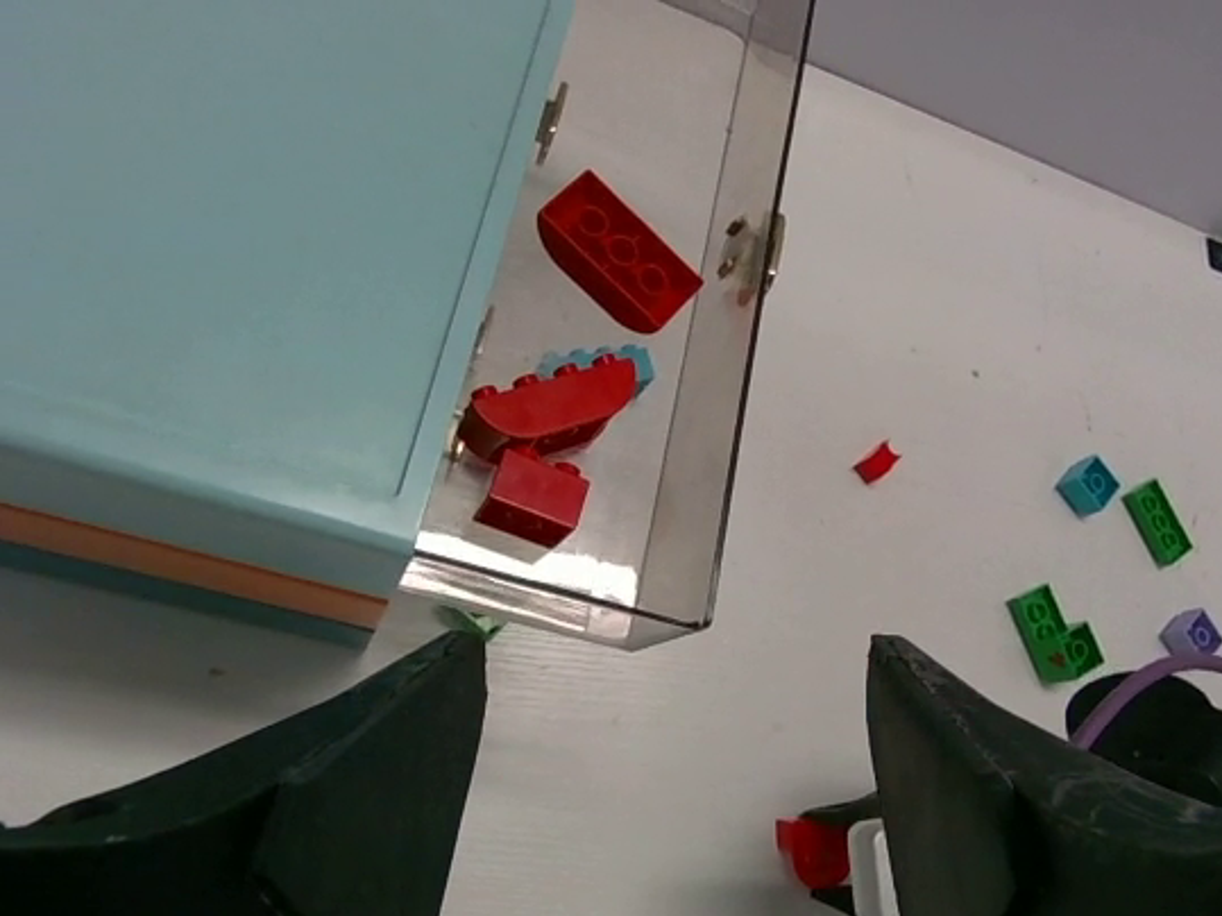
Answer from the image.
Q1. How far would I have to move to get from the green lego at x=1146, y=504 to the red curved lego at x=597, y=239 in a straight line? Round it.
A1. 0.52 m

Q2. How much jaw opening does the red curved lego at x=597, y=239 require? Round it.
A2. 0.04 m

Q3. how long is the red curved lego at x=597, y=239 actually, not in the image
Round it.
A3. 0.06 m

Q4. Which one is closer to the lens, the red curved lego at x=597, y=239 or the pale purple lego at x=1191, y=633, in this image?
A4. the red curved lego

Q5. If I'm looking through this camera, how far away is the green lego at x=1146, y=504? Round it.
A5. 0.69 m

